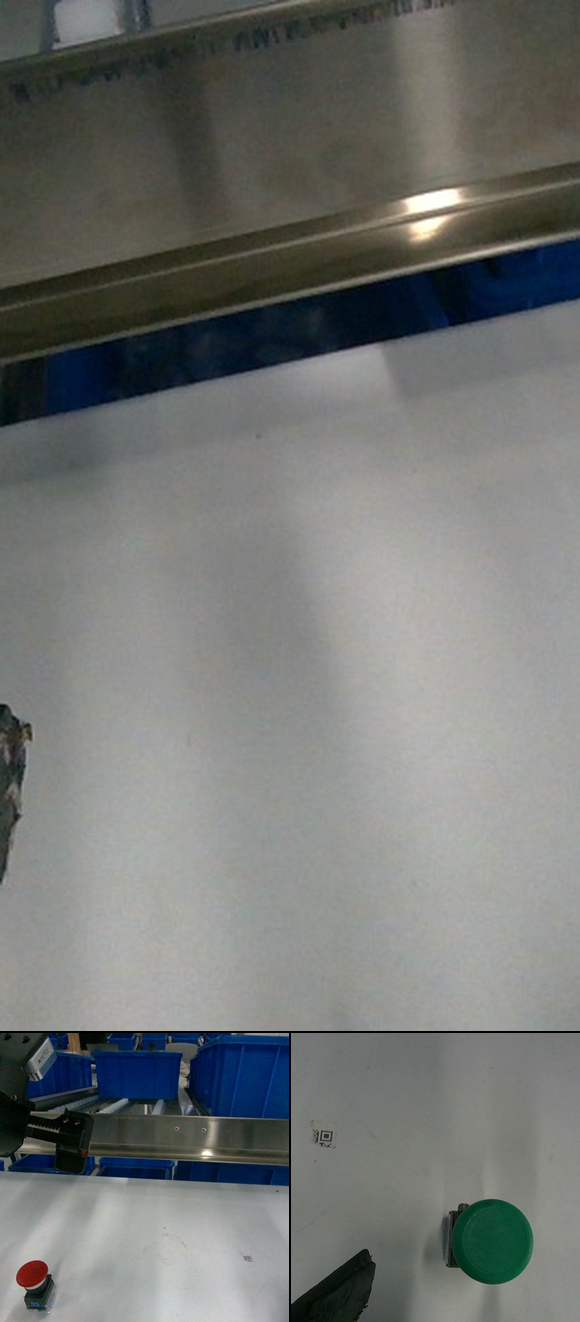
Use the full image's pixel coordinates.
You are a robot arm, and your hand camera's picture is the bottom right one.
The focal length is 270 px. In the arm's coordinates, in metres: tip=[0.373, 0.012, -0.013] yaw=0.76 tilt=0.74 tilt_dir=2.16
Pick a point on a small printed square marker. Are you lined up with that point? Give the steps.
Small printed square marker: pixel (325, 1136)
Going straight down, the gripper lands at: (474, 1257)
Offset right in the picture ≈ -0.092 m
Offset up in the picture ≈ 0.080 m
Picture right, in the arm's axes = (cos(yaw), sin(yaw)) = (cos(0.76), sin(0.76)) = (0.725, 0.689)
Picture up, in the arm's axes = (-sin(yaw), cos(yaw)) = (-0.689, 0.725)
Move = offset right × picture right + offset up × picture up = -0.092 × (0.725, 0.689) + 0.080 × (-0.689, 0.725) = (-0.122, -0.005) m
Goal = tip + move = (0.373, 0.012) + (-0.122, -0.005) = (0.251, 0.007) m
Distance to move = √((-0.122)² + (-0.005)²) = 0.122 m
Lined up (within 0.02 m)? 0.122 ≥ 0.02, so no
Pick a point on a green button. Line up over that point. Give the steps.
Green button: pixel (492, 1242)
Going straight down, the gripper lands at: (474, 1257)
Offset right in the picture ≈ 0.008 m
Offset up in the picture ≈ 0.006 m
Picture right, in the arm's axes = (cos(yaw), sin(yaw)) = (cos(0.76), sin(0.76)) = (0.725, 0.689)
Picture up, in the arm's axes = (-sin(yaw), cos(yaw)) = (-0.689, 0.725)
Move = offset right × picture right + offset up × picture up = 0.008 × (0.725, 0.689) + 0.006 × (-0.689, 0.725) = (0.002, 0.010) m
Goal = tip + move = (0.373, 0.012) + (0.002, 0.010) = (0.375, 0.022) m
Distance to move = √(0.002² + 0.010²) = 0.010 m
Already lined up (within 0.02 m)? 0.010 < 0.02, so yes
